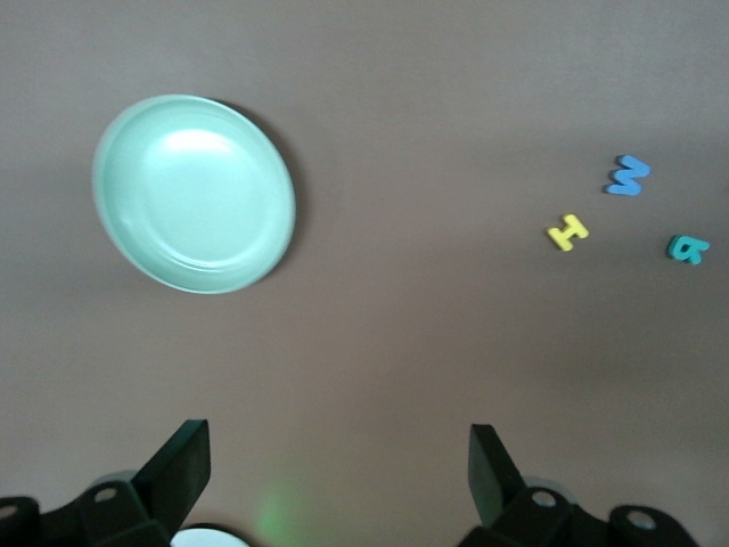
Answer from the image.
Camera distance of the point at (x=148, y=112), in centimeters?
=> 41.8 centimeters
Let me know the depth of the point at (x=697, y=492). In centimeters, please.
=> 59.5 centimeters
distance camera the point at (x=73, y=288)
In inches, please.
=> 20.0 inches
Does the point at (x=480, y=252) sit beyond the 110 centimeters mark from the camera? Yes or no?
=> no
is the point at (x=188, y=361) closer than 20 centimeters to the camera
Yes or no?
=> no
